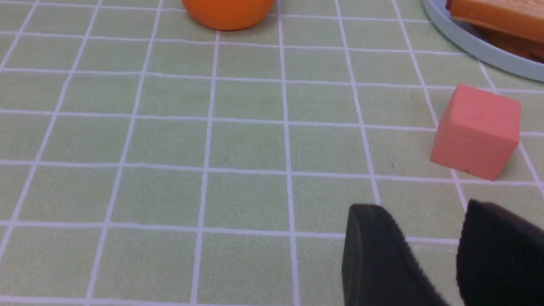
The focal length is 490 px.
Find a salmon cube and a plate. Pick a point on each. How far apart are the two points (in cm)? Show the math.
Salmon cube: at (477, 136), depth ≈ 26.8 cm
Plate: at (457, 30), depth ≈ 36.1 cm
Difference in the image plane ≈ 8.0 cm
Depth difference = 36.1 - 26.8 = 9.3 cm
Distance = √(difference in the image plane² + depth difference²) = √(8.0² + 9.3²) = 12.3 cm
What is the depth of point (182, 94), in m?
0.325
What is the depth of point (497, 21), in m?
0.330
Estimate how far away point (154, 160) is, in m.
0.285
